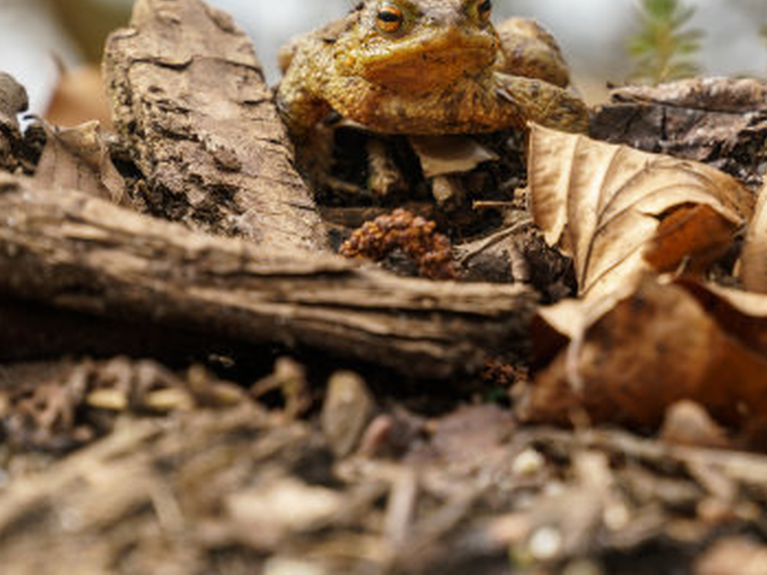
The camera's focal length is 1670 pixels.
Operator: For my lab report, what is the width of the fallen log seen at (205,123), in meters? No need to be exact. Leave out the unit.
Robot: 0.03
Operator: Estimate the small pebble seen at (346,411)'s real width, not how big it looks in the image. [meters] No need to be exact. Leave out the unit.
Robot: 0.01
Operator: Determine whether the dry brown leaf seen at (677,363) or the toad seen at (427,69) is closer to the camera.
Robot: dry brown leaf
